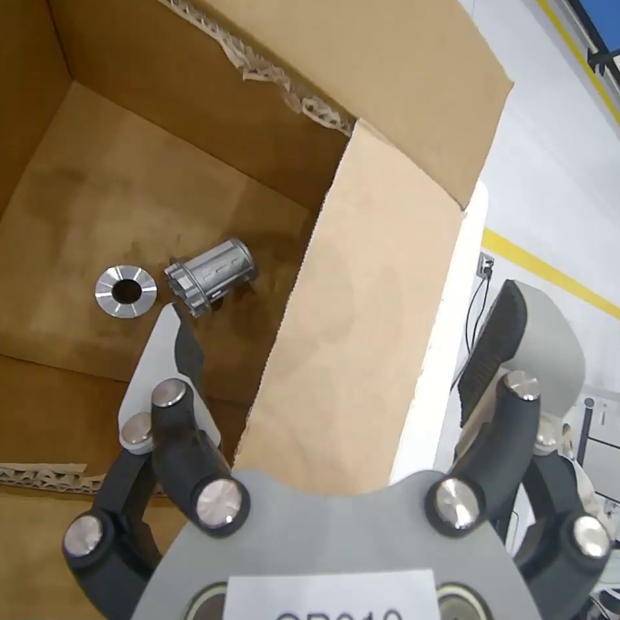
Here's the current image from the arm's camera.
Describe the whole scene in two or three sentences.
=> A two-fingered gripper with grey and black parts is open above an open cardboard box. Inside the box are a flat metal ring and a ribbed metal cylinder lying on its side. Outside the box is a pale floor with yellow lines and some dark cables.
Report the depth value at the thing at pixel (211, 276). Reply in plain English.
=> The camera is 10.6 in from the thing at pixel (211, 276).
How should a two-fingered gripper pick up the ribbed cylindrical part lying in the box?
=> Grip it across its sides.
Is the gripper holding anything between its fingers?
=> No, the gripper's fingers are spread open and nothing is held between them.
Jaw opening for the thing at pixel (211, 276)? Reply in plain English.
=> 1.7 in or so.
